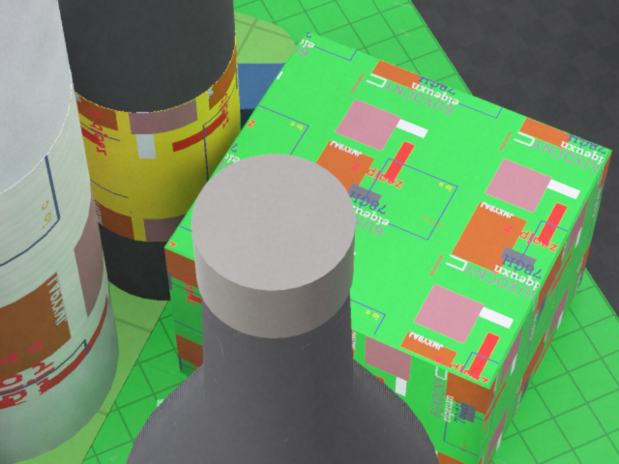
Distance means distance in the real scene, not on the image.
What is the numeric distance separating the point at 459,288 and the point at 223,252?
0.846 feet

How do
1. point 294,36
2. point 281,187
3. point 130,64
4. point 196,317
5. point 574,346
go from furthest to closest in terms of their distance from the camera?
point 294,36 → point 574,346 → point 196,317 → point 130,64 → point 281,187

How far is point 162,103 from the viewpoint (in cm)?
57.5

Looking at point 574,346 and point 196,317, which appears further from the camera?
point 574,346

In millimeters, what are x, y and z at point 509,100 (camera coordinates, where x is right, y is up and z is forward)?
(201, 133, 1833)

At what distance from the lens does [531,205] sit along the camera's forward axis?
1.954 ft

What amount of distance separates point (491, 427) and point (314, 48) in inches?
5.68

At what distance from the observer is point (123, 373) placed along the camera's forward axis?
2.155ft

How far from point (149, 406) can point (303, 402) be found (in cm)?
29.6

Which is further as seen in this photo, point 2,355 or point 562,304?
point 562,304

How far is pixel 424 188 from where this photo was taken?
59.9 centimetres

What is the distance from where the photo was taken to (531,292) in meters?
0.577

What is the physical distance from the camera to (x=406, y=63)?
73.6 centimetres

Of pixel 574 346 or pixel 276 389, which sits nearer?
pixel 276 389

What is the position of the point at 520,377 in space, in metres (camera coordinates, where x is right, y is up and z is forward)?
(0.072, -0.050, 0.621)

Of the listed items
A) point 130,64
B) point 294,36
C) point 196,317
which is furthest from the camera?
point 294,36

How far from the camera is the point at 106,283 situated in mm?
623

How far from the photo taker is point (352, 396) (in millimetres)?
382

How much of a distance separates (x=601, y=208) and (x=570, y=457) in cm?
114.2

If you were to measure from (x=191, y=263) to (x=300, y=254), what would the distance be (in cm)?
26.2

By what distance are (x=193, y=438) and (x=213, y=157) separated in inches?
9.24

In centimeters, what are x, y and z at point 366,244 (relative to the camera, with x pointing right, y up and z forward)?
(1.8, -0.4, 58.7)

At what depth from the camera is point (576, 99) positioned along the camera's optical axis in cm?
183.4
